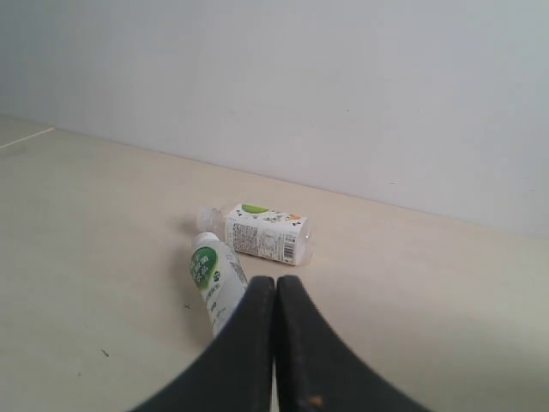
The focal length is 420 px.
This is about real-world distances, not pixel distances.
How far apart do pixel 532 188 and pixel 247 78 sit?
0.53 m

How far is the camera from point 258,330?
87mm

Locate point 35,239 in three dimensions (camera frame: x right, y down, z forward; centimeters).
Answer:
(-37.3, 7.9, 67.0)

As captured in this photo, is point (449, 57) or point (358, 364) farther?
point (449, 57)

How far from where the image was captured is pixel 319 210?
77.7 cm

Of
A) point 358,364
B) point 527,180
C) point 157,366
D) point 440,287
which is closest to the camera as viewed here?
point 358,364

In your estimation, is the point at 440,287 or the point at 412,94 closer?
the point at 440,287

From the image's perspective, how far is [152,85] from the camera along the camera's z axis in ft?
3.03

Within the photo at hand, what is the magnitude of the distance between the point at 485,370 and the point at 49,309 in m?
0.52

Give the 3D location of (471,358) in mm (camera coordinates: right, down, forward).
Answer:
(225, 192, 486)

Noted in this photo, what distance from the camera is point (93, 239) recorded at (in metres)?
0.68

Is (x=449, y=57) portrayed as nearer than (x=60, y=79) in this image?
Yes

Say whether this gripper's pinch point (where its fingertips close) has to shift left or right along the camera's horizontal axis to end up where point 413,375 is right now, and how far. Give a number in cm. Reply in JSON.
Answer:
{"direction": "right", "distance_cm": 15.3}

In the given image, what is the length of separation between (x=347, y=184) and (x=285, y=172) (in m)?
0.13

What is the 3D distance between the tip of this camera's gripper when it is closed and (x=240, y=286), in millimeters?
383

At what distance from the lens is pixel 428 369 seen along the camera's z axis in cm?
47.0

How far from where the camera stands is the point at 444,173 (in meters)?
0.73

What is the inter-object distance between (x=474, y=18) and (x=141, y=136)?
2.418 ft

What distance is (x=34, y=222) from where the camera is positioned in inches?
28.17

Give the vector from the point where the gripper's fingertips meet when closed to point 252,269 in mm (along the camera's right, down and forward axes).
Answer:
(-29, 85, 495)

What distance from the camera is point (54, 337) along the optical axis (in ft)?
1.64

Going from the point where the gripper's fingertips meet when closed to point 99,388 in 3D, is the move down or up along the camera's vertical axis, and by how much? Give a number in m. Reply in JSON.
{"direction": "down", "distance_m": 0.174}

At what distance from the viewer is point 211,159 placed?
3.115 feet

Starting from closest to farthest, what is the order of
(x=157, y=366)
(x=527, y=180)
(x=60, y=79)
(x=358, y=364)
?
(x=358, y=364) < (x=157, y=366) < (x=527, y=180) < (x=60, y=79)

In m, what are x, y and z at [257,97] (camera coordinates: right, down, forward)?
(-0.030, -0.179, 0.823)

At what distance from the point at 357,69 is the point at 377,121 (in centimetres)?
9.7

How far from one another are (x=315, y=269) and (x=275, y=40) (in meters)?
0.41
